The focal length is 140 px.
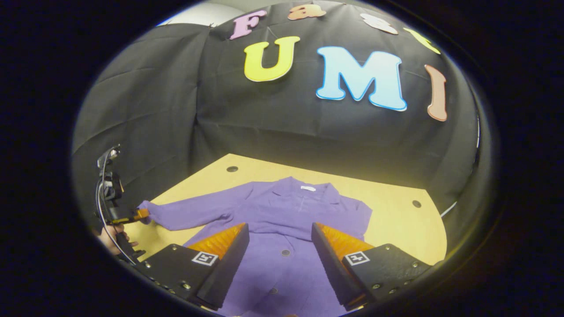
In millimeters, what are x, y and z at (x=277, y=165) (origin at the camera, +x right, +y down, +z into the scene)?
(-27, 17, 665)

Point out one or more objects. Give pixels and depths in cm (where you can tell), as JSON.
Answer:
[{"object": "shirt", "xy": [291, 216], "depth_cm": 35.4}, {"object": "small neck label", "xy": [308, 188], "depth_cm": 47.7}, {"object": "table", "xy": [396, 219]}]

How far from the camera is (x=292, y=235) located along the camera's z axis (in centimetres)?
28.7

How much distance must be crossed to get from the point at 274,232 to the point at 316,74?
629 mm

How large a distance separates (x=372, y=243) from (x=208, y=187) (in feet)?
1.90

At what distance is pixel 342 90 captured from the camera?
430 millimetres

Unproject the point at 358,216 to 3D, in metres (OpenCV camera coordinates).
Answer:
(0.214, 0.174, 0.332)

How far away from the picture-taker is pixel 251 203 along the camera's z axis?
419 millimetres

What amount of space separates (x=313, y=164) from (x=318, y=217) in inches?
12.49

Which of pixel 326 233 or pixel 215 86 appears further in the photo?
pixel 215 86

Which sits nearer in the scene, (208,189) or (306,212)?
(306,212)

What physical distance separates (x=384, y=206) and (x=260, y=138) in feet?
2.04

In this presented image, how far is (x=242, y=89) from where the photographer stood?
59.9cm

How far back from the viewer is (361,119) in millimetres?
447

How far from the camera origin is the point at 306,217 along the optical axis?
343mm

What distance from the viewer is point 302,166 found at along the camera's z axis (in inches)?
25.21

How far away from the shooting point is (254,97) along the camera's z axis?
59.6 cm

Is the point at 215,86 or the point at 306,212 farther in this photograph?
the point at 215,86
